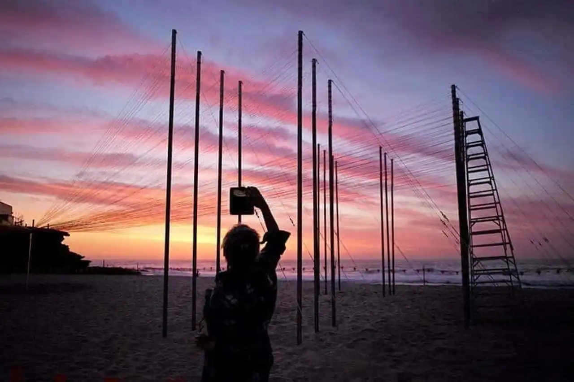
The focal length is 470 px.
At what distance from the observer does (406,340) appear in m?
14.5

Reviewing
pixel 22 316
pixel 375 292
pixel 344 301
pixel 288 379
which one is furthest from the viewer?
pixel 375 292

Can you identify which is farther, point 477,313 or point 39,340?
point 477,313

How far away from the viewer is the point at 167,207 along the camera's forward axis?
15.2m

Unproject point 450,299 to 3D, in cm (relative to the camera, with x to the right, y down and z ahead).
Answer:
(972, 648, 2775)

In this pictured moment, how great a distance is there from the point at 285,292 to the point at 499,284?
25272 millimetres

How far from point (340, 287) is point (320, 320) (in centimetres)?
1889

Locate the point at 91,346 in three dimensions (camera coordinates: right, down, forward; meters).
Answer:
(-5.94, 4.73, 14.16)

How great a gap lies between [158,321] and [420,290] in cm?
2263

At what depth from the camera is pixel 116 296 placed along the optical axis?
29.4 meters

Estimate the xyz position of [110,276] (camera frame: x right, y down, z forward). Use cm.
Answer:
(-2061, 1006, 5450)

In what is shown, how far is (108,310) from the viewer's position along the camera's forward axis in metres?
22.6

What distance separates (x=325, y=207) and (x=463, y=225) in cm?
945

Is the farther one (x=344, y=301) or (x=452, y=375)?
(x=344, y=301)

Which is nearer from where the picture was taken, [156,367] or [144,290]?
[156,367]

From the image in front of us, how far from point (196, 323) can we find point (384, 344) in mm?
7165

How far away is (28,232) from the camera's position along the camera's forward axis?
5569 centimetres

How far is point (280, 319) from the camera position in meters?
19.5

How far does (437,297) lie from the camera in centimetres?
2934

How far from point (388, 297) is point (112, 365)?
20.3 metres

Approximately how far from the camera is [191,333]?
16031mm

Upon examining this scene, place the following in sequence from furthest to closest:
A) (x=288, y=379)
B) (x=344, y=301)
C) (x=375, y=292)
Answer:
(x=375, y=292), (x=344, y=301), (x=288, y=379)

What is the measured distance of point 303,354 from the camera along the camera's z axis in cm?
1286
